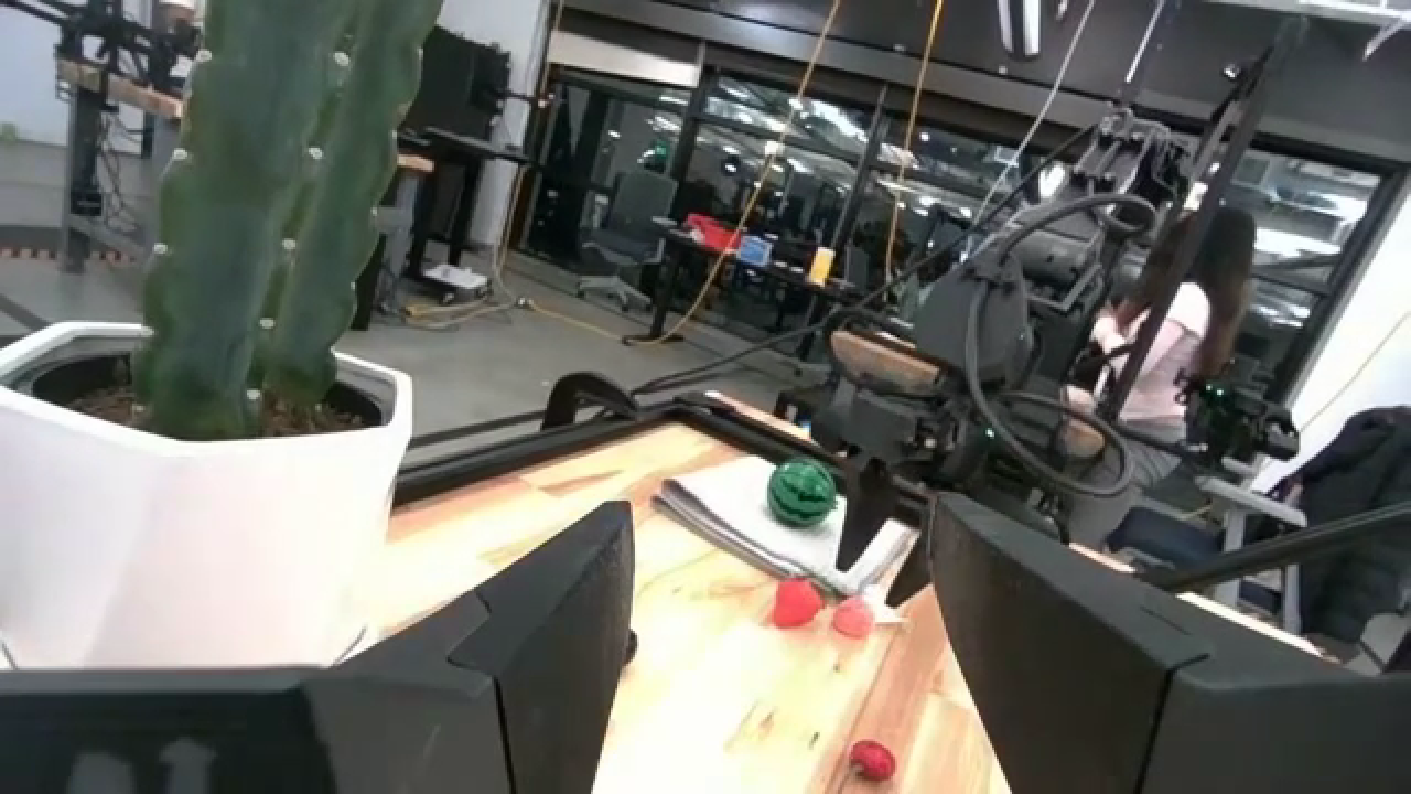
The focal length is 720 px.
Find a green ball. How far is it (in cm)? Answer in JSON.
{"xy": [801, 481], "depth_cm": 62.6}
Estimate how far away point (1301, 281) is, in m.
3.809
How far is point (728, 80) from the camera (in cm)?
467.9
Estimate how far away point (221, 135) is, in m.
0.218
